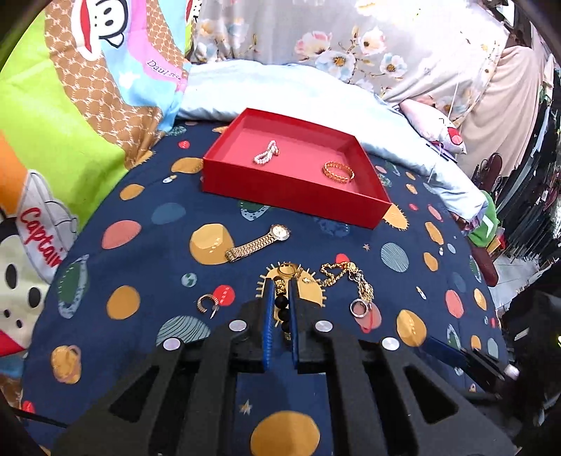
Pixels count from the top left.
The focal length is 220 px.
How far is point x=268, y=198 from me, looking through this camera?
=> About 261 mm
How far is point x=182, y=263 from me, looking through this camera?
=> About 190 mm
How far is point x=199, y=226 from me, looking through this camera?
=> About 224 mm
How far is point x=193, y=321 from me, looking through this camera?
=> About 156 mm
